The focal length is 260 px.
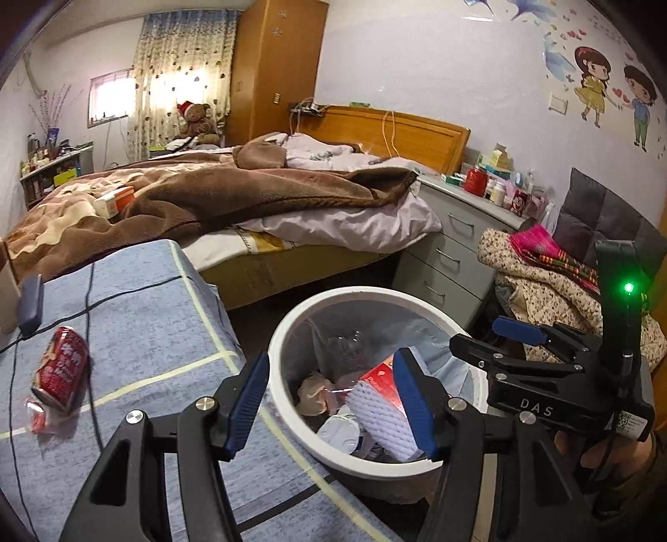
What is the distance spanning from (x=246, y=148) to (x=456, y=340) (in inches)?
43.23

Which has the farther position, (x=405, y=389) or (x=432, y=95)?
(x=432, y=95)

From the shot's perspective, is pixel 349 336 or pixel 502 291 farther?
pixel 502 291

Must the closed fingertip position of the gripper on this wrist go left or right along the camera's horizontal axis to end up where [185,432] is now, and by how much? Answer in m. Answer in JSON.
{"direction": "left", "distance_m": 0.042}

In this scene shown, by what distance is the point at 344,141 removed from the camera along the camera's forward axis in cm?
148.5

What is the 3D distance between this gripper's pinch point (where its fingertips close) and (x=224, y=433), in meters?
0.07

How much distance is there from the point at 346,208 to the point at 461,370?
0.59 m

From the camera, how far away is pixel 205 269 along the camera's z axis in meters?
0.56

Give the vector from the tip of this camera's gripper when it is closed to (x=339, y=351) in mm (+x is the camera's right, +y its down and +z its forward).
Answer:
(12, 45, 186)

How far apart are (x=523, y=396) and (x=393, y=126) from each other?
4.779 feet

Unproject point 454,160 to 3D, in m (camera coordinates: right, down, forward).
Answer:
(0.570, -0.585, 0.976)

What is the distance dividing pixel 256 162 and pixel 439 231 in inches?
27.71

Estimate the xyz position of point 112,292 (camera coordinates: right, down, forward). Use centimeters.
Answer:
(-30.4, 0.7, 26.3)

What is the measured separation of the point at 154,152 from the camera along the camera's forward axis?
64.91 inches

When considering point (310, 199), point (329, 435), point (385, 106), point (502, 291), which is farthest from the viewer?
point (385, 106)

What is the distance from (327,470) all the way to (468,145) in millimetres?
1356

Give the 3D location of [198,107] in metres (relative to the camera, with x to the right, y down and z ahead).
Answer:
(-1.238, -1.688, 1.730)

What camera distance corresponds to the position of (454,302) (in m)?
0.85

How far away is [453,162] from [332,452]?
121.5 centimetres

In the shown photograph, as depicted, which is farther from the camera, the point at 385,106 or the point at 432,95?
the point at 385,106

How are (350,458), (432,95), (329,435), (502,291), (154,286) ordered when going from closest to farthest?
(350,458)
(329,435)
(154,286)
(502,291)
(432,95)

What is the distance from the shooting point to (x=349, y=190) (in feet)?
2.56

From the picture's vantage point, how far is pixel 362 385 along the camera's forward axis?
0.26 m

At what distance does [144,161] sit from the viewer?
3.870 ft

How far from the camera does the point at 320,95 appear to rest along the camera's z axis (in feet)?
5.45

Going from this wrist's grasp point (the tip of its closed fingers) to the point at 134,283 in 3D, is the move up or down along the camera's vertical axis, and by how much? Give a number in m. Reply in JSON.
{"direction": "up", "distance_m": 0.040}

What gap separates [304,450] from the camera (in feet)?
0.56
